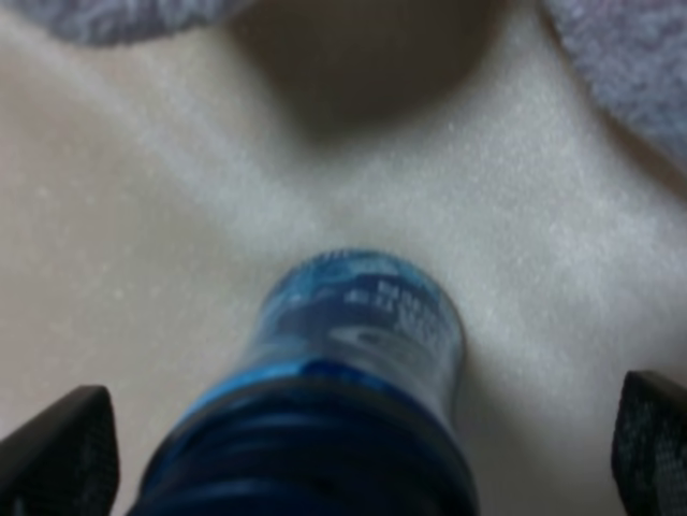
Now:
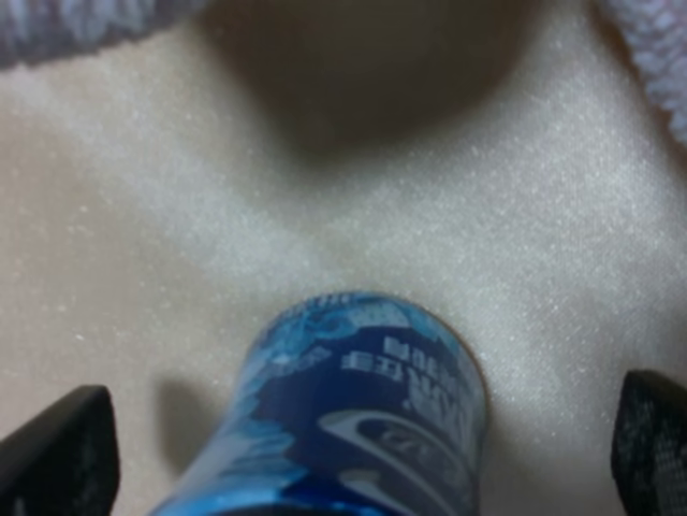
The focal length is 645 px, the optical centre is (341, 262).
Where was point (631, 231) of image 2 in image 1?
[580, 194]
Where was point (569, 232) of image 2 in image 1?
[530, 196]
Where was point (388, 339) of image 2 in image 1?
[381, 282]
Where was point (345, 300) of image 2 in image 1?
[345, 255]
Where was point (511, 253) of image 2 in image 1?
[483, 214]
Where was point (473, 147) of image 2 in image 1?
[450, 125]
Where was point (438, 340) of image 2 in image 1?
[422, 286]
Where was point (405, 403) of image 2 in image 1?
[395, 326]
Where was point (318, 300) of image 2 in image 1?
[323, 256]
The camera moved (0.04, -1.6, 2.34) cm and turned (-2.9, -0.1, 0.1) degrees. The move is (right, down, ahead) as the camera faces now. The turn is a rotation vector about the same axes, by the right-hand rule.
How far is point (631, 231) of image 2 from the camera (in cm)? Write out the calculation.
Match in image 1: (580, 194)
Lens distortion: small
With the camera's turn undone = (580, 194) rotated by (2.9, 0.1, -0.1) degrees = (583, 160)
Disparity in y = 160 - 231 = -71 px
Pixels from centre = 160 - 262 = -102 px
Depth = (focal length * move down - pixels from centre * move ahead) / disparity = (645 * (-1.6) - (-102) * 2.34) / (-71) = (-1032 - (-238.68)) / (-71) = -793.32 / (-71) = 11.2 cm
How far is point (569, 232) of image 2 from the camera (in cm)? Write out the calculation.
Match in image 1: (530, 196)
Lens distortion: small
With the camera's turn undone = (530, 196) rotated by (2.9, 0.1, -0.1) degrees = (532, 162)
Disparity in y = 162 - 232 = -70 px
Pixels from centre = 162 - 262 = -100 px
Depth = (focal length * move down - pixels from centre * move ahead) / disparity = (645 * (-1.6) - (-100) * 2.34) / (-70) = (-1032 - (-234)) / (-70) = -798 / (-70) = 11.4 cm
